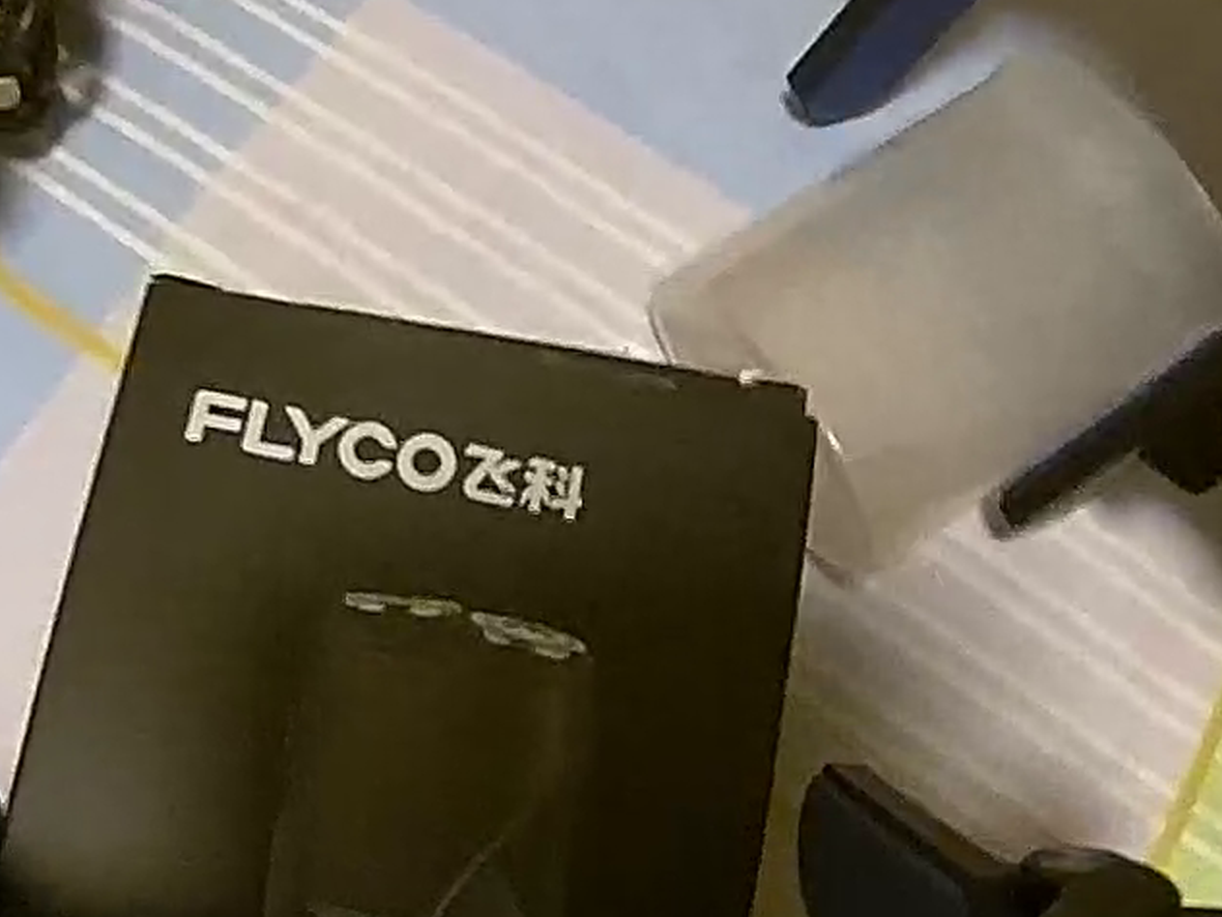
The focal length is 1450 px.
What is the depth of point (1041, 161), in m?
0.218
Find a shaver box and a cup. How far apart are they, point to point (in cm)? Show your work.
Shaver box: at (395, 784), depth ≈ 13.7 cm
Cup: at (963, 295), depth ≈ 20.8 cm
Gap in the image plane ≈ 10.2 cm
Depth gap = 20.8 − 13.7 = 7.1 cm
Straight-line distance = √(gap in the image plane² + depth gap²) = √(10.2² + 7.1²) = 12.4 cm
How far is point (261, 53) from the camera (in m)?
0.221
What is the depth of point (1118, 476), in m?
0.209
